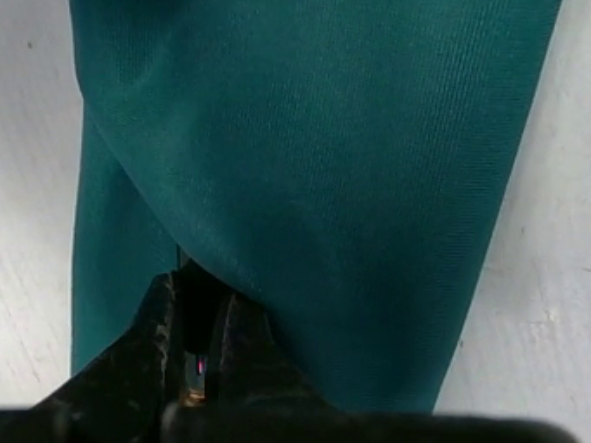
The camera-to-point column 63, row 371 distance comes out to 19.3 cm.
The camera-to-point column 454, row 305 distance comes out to 13.7 cm.
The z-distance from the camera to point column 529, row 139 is 12.9 cm.
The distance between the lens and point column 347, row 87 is 12.2 cm.
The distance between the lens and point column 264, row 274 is 13.5 cm.
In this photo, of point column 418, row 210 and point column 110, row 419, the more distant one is point column 418, row 210.
